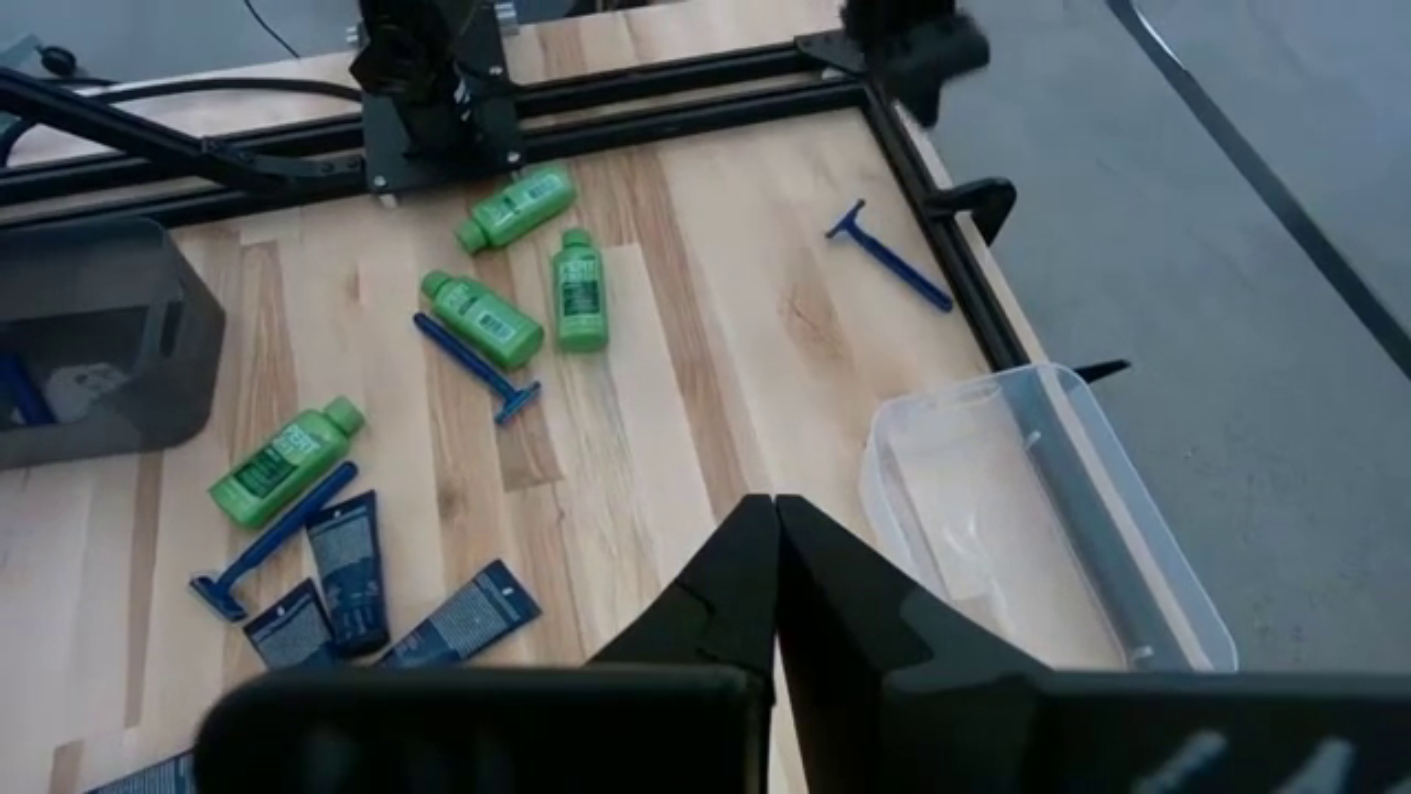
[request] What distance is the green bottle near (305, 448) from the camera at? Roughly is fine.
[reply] approximately 46 centimetres
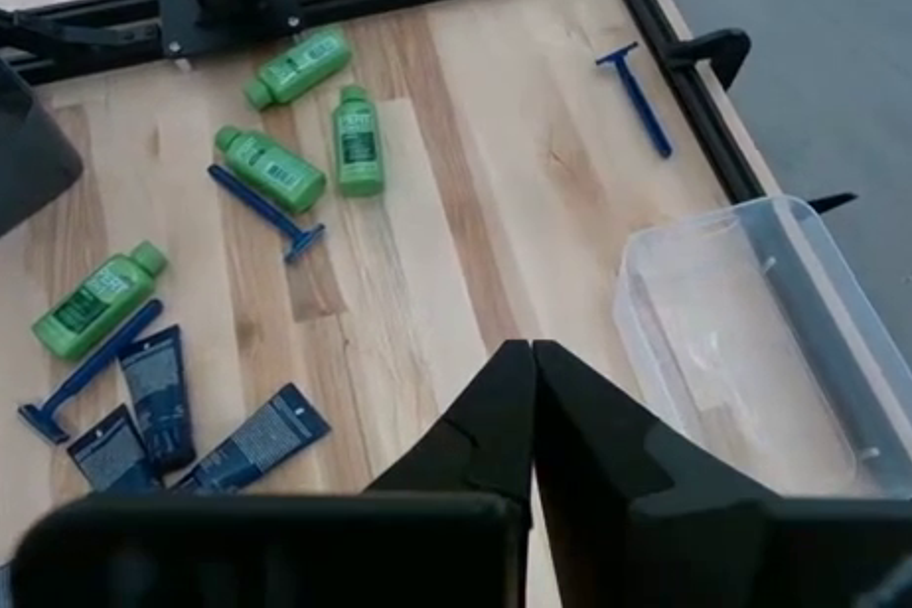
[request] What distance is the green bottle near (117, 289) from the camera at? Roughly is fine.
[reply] approximately 46 centimetres
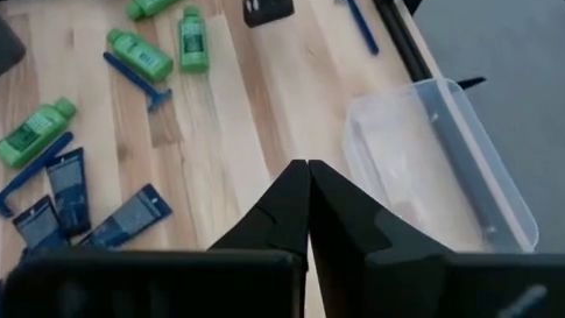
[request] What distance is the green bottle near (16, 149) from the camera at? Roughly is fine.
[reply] approximately 44 centimetres
